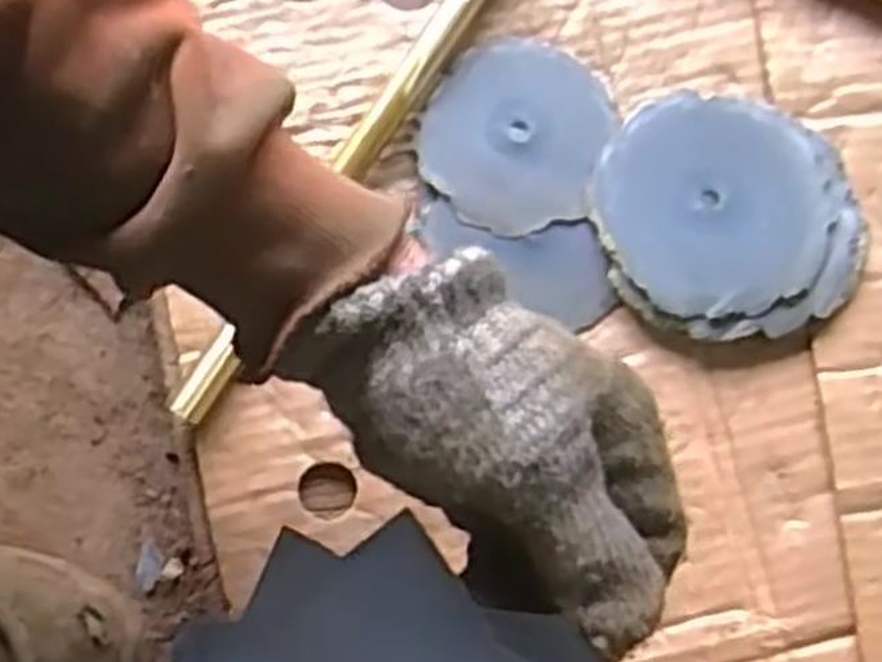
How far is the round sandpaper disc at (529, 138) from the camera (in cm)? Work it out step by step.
Opposite edges: (418, 129), (616, 129)
Physical span ≈ 8.9 cm
Span in pixels = 616 - 418 = 198 px
Focal length ≈ 1050 px
Depth = focal length · physical span / span in pixels = 1050 · 8.9 / 198 = 47.2 cm
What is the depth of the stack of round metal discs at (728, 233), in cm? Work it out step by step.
Opposite edges: (592, 217), (862, 217)
Physical span ≈ 12.0 cm
Span in pixels = 862 - 592 = 270 px
Depth = focal length · physical span / span in pixels = 1050 · 12.0 / 270 = 46.7 cm
